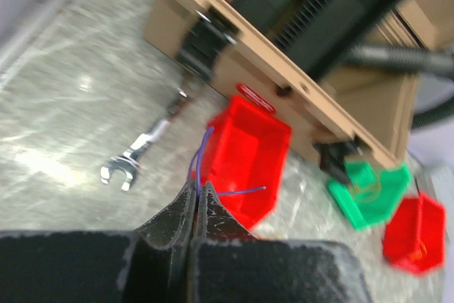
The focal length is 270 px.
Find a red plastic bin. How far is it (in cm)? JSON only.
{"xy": [414, 233], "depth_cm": 60.0}
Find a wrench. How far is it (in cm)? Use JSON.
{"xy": [125, 162], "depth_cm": 39.1}
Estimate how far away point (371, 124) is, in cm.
49.1
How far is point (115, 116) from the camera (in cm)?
39.7
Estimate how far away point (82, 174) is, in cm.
36.6
